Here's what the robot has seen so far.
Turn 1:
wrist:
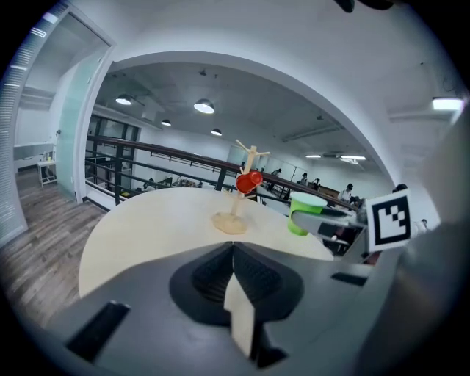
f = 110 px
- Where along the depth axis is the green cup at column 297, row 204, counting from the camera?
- 18.5 centimetres
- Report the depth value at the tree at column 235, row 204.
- 45.8 centimetres
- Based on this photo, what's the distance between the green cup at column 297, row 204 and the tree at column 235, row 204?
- 29.8 centimetres
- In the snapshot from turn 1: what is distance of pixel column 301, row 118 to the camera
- 330.5 centimetres
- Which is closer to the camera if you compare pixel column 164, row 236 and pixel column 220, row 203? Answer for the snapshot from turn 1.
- pixel column 164, row 236
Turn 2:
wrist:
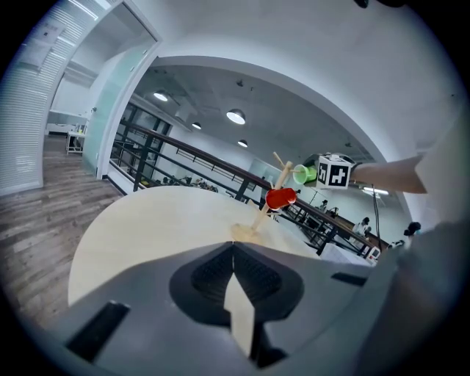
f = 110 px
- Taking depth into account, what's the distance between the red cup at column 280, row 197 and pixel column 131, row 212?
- 44.5 centimetres
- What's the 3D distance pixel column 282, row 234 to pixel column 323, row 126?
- 384.4 centimetres
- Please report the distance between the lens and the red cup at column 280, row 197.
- 31.6 centimetres
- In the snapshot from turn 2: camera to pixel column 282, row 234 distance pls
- 62.2 centimetres
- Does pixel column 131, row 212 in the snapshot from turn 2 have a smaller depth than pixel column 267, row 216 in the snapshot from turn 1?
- yes
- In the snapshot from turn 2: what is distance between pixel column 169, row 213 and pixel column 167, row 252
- 16.5 centimetres
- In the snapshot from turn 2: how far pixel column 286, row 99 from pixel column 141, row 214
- 372.3 centimetres
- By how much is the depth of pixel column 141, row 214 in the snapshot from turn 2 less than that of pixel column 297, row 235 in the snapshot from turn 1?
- 24.7 centimetres
